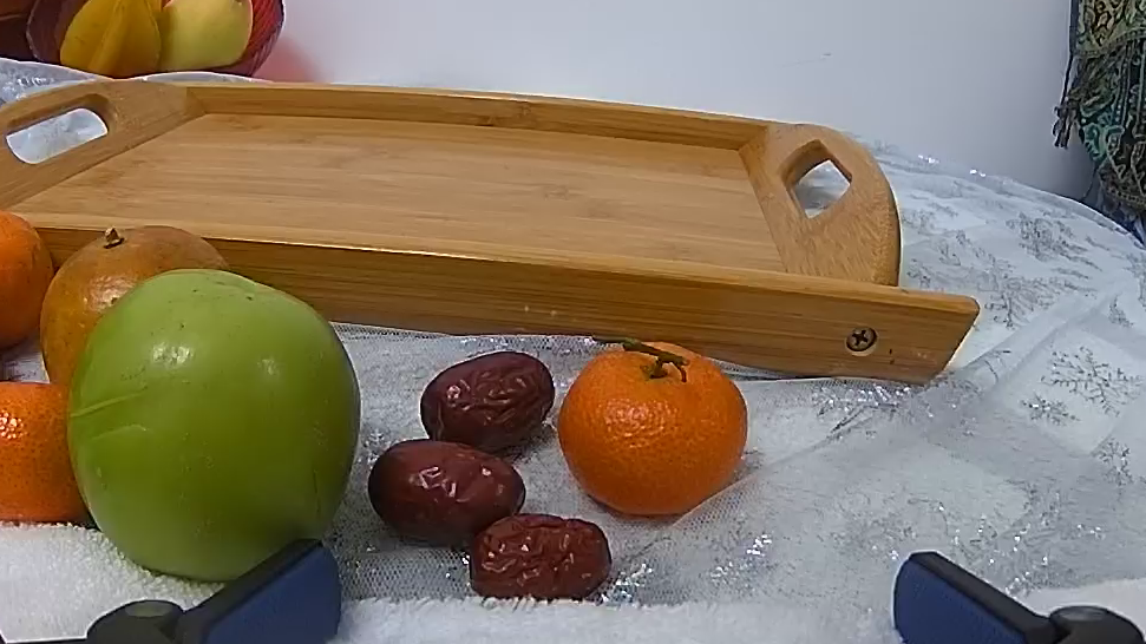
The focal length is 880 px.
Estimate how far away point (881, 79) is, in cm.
75.8
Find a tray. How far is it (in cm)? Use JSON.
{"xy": [425, 211], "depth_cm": 31.2}
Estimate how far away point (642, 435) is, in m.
0.175
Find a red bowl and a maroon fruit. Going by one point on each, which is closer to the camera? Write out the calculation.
Red bowl: at (58, 4), depth ~ 59.0 cm
Maroon fruit: at (523, 557), depth ~ 15.4 cm
Compare the depths: 15.4 < 59.0
Closer to the camera: maroon fruit
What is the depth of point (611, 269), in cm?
22.3
